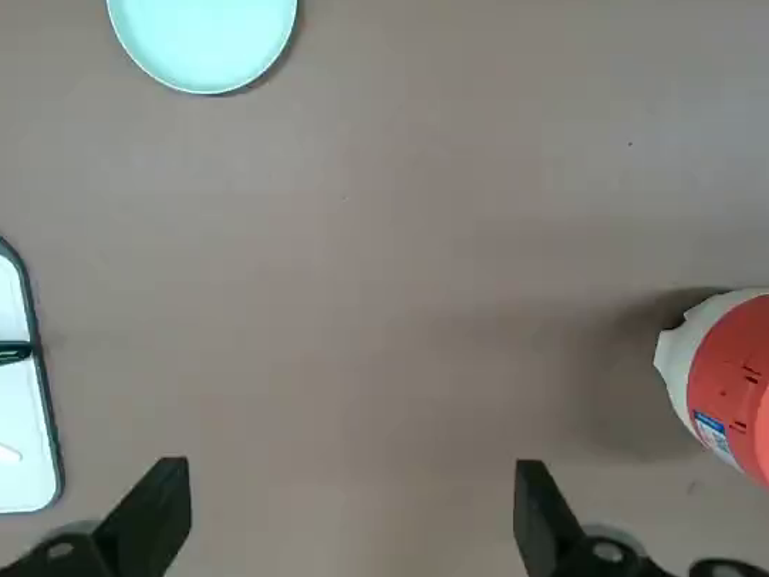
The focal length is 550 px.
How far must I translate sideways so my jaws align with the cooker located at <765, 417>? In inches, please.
Right 11.9 in.

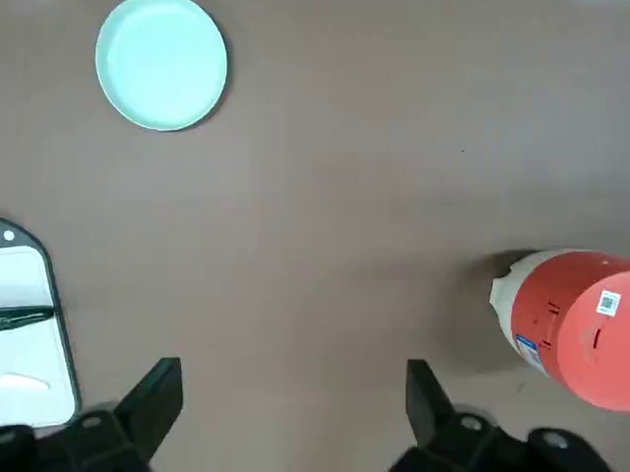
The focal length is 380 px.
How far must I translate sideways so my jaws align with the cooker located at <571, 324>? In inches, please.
Right 11.2 in.

